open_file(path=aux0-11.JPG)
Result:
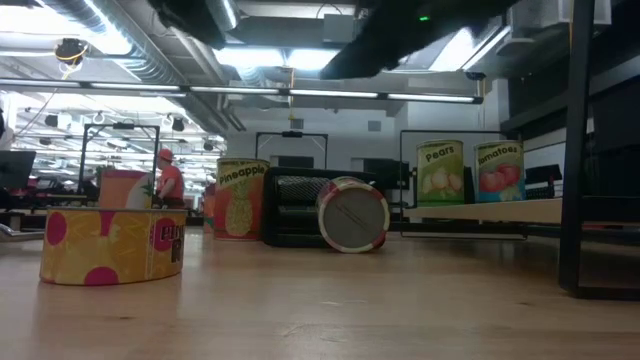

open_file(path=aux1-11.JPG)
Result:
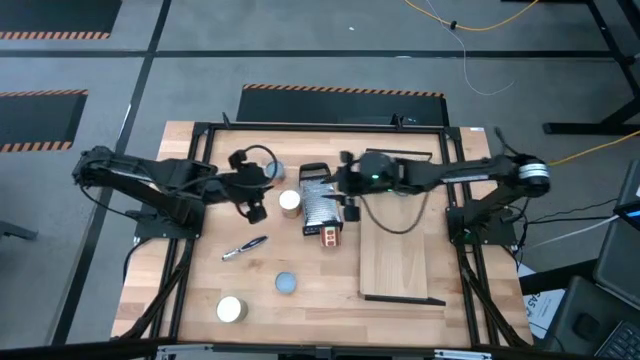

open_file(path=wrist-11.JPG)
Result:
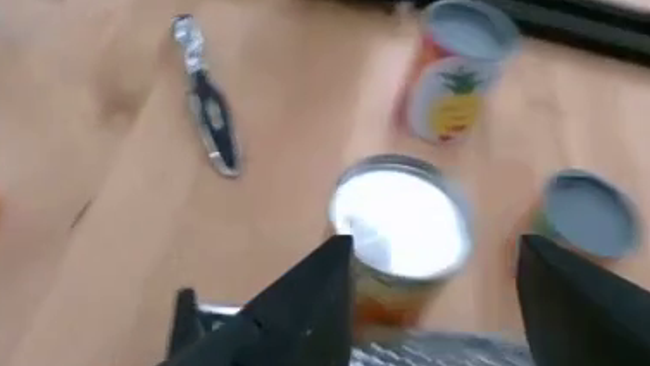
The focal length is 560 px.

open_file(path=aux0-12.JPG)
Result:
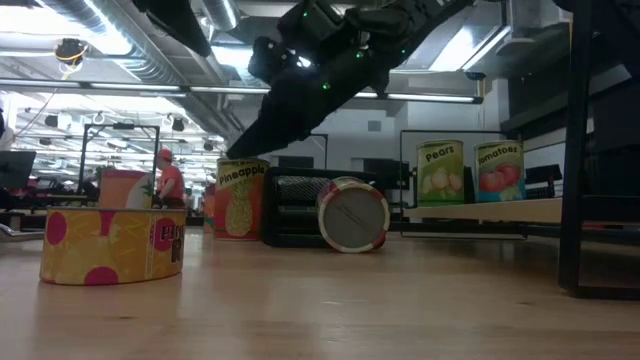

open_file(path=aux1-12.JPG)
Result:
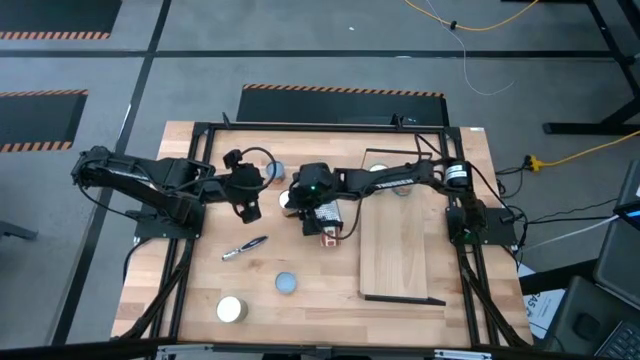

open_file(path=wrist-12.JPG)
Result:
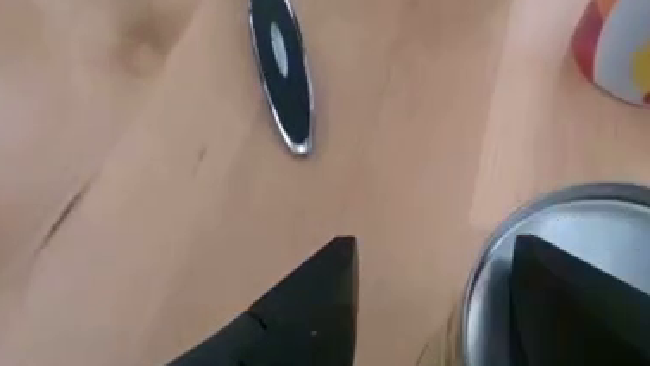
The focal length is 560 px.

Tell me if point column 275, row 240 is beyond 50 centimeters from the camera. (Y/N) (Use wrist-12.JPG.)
N
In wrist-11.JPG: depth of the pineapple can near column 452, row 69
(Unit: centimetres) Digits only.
36
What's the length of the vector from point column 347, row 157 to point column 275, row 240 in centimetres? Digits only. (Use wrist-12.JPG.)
4
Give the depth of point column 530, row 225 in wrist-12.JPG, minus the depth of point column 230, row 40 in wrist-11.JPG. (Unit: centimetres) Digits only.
-34
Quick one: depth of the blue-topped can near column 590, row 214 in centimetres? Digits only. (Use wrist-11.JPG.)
32
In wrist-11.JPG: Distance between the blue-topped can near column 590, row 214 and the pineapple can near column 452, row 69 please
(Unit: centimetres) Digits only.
13
